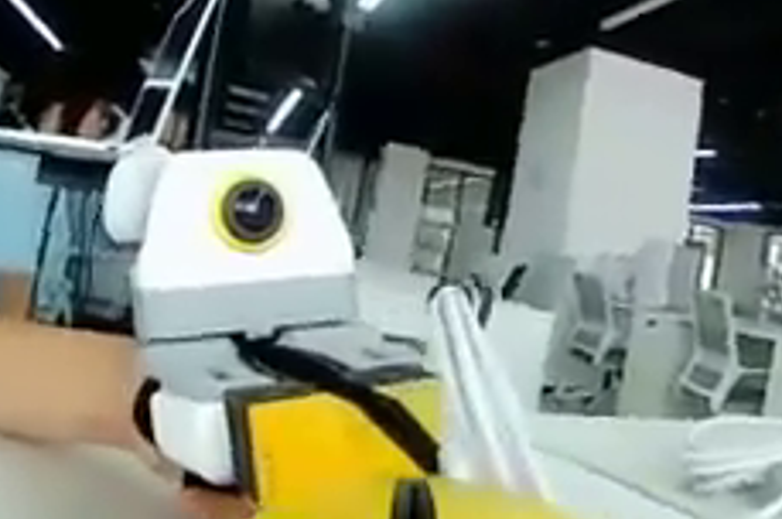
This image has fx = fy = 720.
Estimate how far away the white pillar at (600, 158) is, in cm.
543.6
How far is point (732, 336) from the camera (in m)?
3.071
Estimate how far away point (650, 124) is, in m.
5.036
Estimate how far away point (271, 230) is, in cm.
24.7
